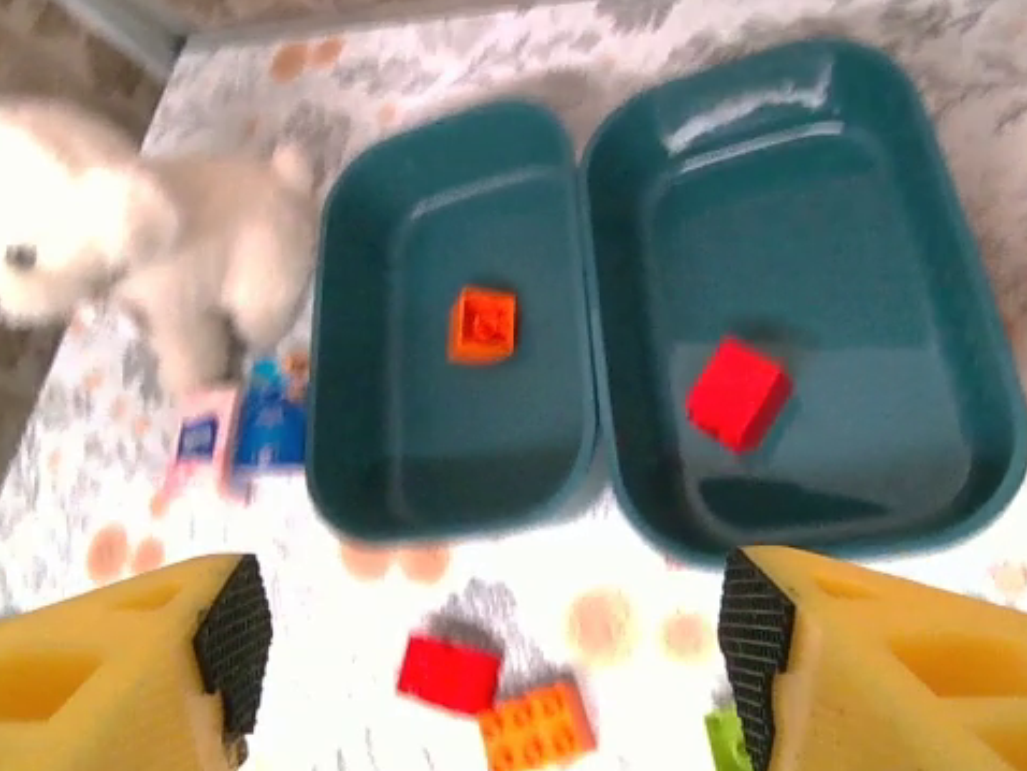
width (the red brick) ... 4.0 centimetres
